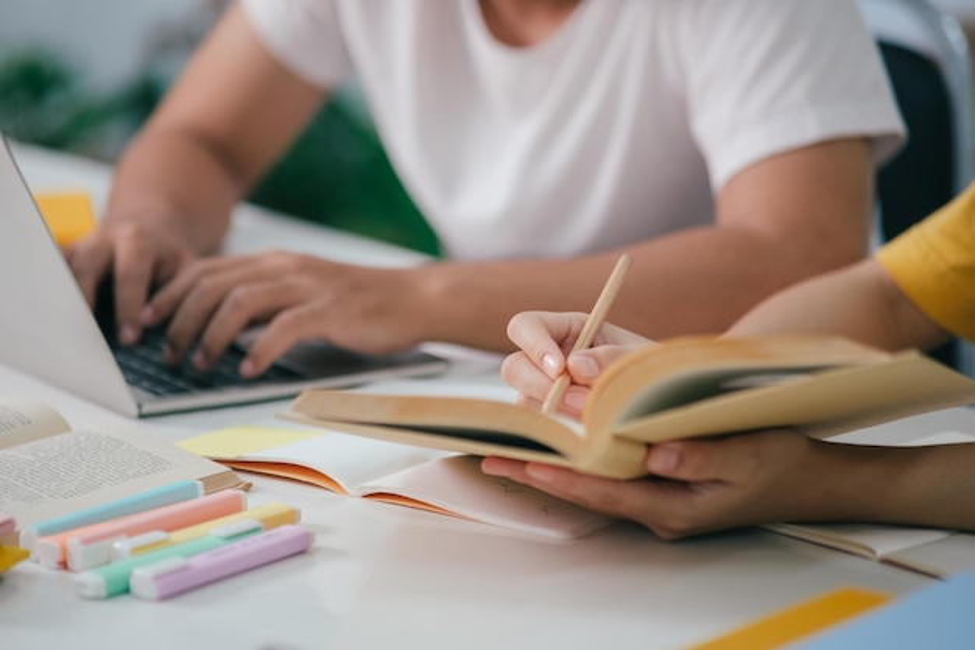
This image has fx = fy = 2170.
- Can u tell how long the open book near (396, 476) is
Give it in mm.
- 255 millimetres
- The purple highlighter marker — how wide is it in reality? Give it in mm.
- 16 millimetres
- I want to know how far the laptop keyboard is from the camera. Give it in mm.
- 1564 millimetres
